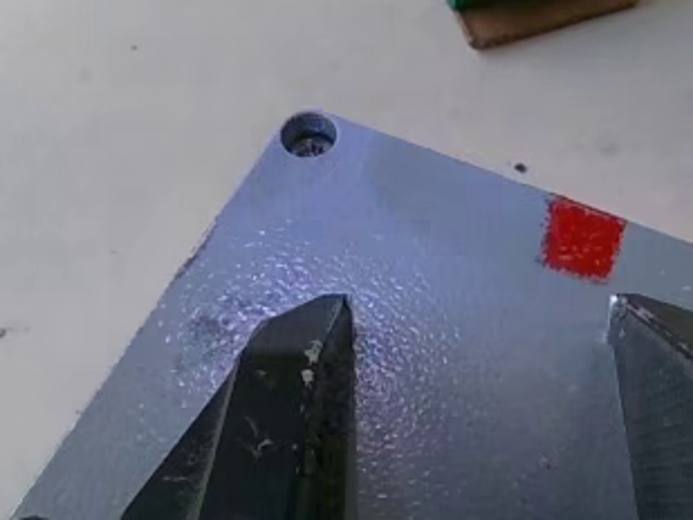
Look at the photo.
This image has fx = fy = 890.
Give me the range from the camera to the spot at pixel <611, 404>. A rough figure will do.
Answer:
Around 10 centimeters.
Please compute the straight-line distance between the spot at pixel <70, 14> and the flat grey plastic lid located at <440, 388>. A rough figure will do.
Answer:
Around 15 centimeters.
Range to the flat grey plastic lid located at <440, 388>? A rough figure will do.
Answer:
Around 10 centimeters.
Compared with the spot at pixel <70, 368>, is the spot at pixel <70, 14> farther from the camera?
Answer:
Yes.
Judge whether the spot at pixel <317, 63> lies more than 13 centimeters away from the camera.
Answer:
Yes.
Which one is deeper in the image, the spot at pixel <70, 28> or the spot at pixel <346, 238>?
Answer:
The spot at pixel <70, 28>.
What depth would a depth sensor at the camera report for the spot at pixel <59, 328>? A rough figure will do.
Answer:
Around 17 centimeters.
